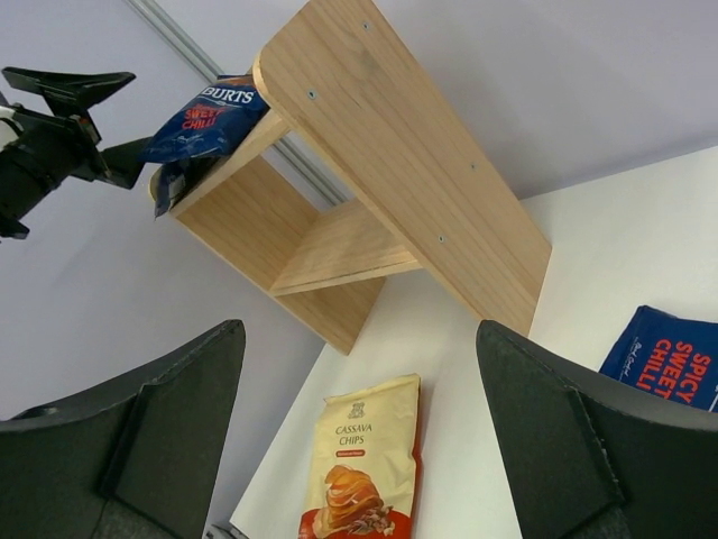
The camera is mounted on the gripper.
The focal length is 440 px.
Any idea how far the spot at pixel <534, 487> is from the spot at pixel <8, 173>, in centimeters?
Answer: 53.4
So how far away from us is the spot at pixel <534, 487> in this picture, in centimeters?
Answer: 10.1
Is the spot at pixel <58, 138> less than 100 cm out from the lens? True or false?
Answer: true
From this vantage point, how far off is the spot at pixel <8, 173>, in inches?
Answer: 17.0
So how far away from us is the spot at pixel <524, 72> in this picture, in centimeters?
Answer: 63.1
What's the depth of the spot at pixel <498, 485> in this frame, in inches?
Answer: 19.4
